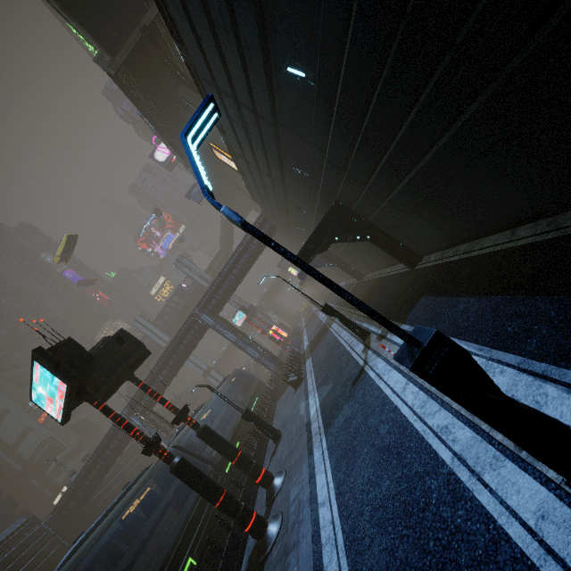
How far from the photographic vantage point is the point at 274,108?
10.1 m

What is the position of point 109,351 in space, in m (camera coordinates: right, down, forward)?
(-7.38, 2.78, 11.95)

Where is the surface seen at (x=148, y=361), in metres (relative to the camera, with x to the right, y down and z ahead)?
(-26.98, 15.03, 56.25)

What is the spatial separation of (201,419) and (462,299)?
1727cm

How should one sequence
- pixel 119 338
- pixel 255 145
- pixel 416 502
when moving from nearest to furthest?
pixel 416 502
pixel 119 338
pixel 255 145

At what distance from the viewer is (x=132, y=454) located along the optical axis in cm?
4334

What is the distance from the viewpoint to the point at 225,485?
48.2 ft

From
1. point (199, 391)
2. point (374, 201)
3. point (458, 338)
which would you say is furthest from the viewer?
point (199, 391)

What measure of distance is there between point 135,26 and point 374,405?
2719 cm

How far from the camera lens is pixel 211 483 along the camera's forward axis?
9422 millimetres

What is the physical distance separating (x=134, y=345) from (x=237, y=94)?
10.9 m

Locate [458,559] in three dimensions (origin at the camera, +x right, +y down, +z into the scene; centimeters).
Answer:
(229, 364, 378)

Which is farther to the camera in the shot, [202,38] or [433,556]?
[202,38]

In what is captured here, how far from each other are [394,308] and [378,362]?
315 centimetres

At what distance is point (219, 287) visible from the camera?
102 feet

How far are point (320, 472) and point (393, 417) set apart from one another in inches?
135

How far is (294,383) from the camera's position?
20.8m

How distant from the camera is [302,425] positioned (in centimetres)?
1380

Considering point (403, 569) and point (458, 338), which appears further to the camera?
point (458, 338)

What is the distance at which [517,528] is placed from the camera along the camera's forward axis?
11.2 ft

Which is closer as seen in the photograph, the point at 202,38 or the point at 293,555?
the point at 293,555

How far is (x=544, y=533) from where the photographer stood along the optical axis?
10.3 feet

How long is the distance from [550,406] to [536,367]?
2.41 ft
